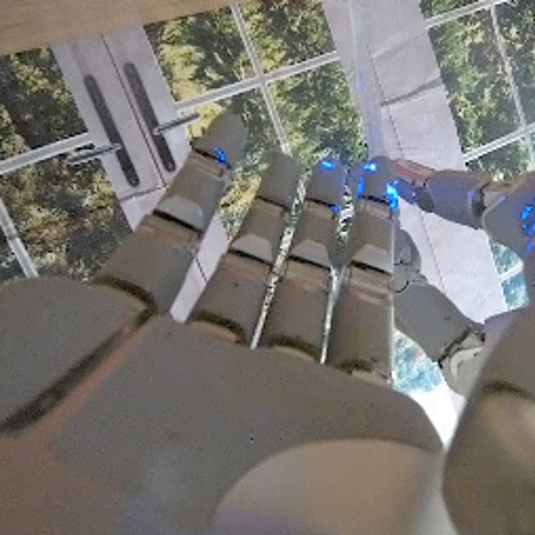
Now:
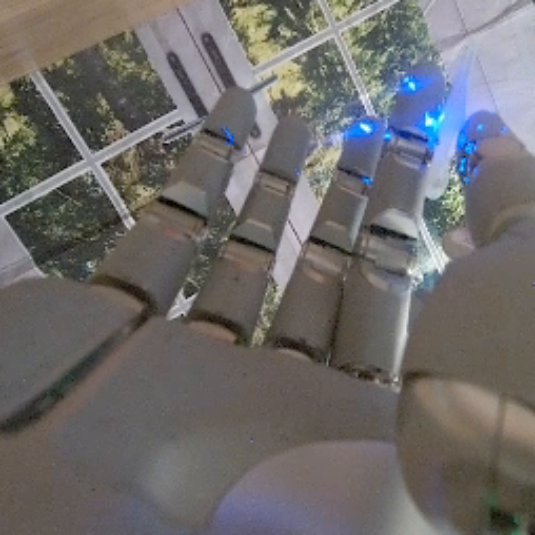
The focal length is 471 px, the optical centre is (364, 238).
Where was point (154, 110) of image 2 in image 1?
[62, 130]
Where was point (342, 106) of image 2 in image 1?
[262, 152]
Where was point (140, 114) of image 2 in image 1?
[45, 132]
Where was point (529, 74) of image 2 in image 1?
[439, 146]
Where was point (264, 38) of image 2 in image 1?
[189, 77]
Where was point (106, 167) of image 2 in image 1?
out of view
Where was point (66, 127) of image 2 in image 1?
out of view
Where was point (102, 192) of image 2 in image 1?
out of view
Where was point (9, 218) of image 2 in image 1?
out of view
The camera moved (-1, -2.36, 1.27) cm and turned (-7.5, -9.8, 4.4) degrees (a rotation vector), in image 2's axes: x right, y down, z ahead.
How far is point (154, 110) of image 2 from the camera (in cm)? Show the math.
In image 1: (62, 130)
Lens distortion: small, but non-square pixels can throw off triangulation
Depth ≈ 55.9 cm
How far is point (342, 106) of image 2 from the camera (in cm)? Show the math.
In image 1: (262, 152)
Lens distortion: small, but non-square pixels can throw off triangulation
Depth ≈ 61.1 cm
